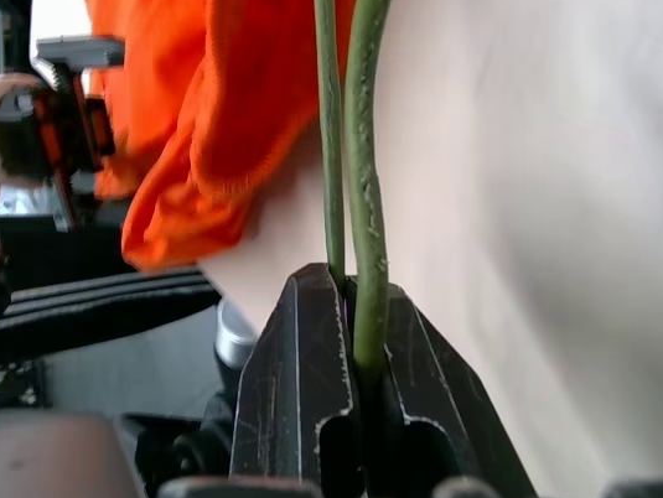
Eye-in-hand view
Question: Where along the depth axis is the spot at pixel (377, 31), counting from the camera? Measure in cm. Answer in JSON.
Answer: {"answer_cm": 6.3}

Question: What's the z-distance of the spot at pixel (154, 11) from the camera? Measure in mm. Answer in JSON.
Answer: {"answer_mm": 245}

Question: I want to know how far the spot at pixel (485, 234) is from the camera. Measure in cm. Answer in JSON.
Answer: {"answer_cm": 14.9}

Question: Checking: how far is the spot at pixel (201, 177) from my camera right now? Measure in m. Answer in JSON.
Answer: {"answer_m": 0.186}

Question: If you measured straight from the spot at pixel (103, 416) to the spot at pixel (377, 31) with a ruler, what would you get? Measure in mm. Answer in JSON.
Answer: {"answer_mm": 357}

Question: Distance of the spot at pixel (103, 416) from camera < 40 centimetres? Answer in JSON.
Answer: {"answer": true}

